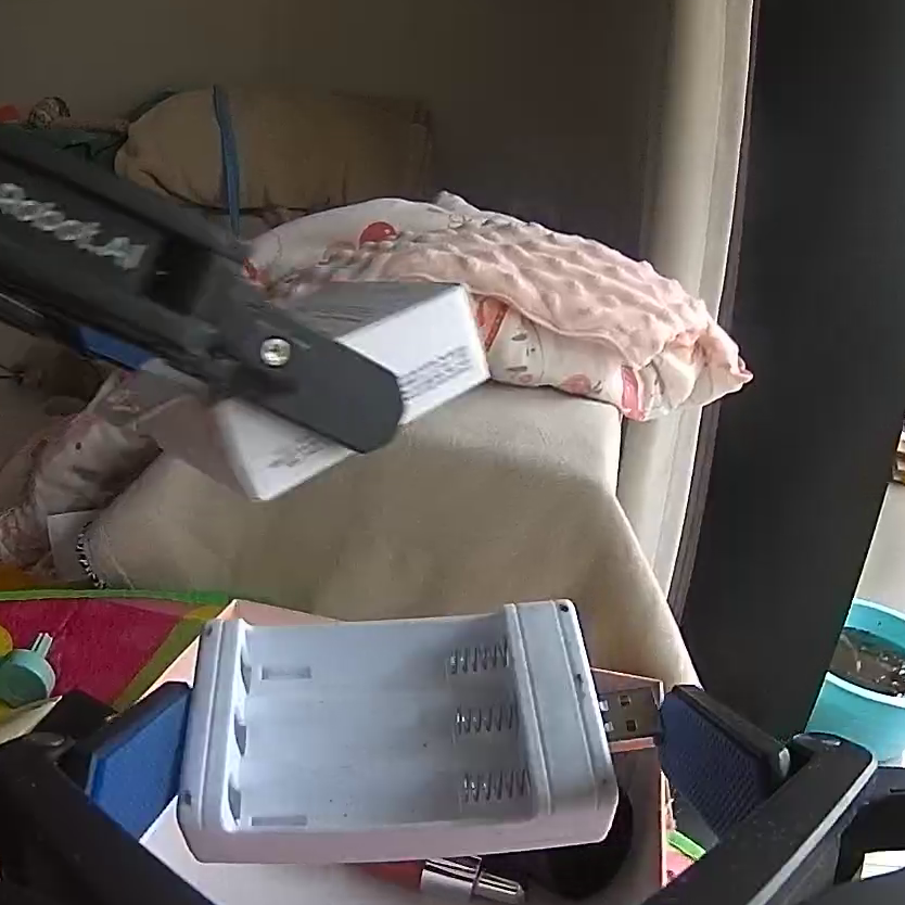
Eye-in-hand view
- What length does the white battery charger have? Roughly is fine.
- 7 centimeters.
